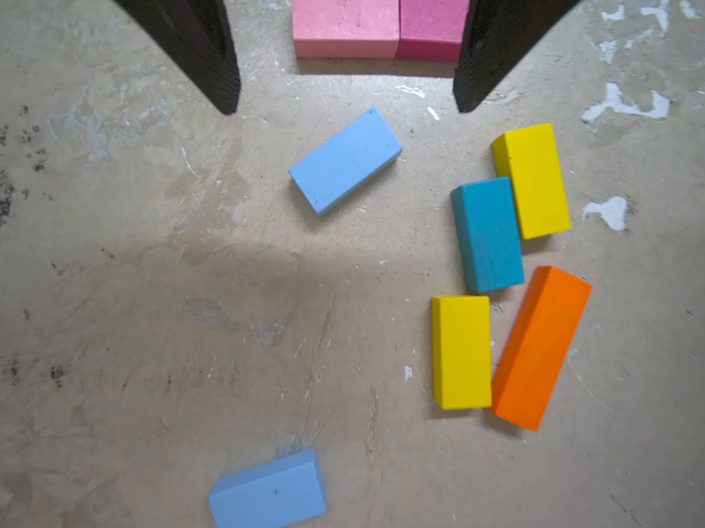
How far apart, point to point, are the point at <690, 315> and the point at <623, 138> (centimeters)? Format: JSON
{"value_cm": 11.9}
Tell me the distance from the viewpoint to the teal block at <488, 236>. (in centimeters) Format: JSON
{"value_cm": 17.2}
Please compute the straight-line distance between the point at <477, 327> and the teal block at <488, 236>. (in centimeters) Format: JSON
{"value_cm": 5.0}
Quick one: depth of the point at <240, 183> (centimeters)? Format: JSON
{"value_cm": 17.8}
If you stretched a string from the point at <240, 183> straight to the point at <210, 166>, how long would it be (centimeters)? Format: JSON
{"value_cm": 2.0}
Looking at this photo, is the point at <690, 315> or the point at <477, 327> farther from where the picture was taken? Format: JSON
{"value": "point at <690, 315>"}
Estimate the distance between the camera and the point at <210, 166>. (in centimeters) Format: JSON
{"value_cm": 17.7}
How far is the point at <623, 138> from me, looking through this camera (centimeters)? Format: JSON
{"value_cm": 19.5}
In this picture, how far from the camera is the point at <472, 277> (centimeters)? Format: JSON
{"value_cm": 17.7}
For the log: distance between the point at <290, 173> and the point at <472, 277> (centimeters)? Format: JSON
{"value_cm": 12.3}
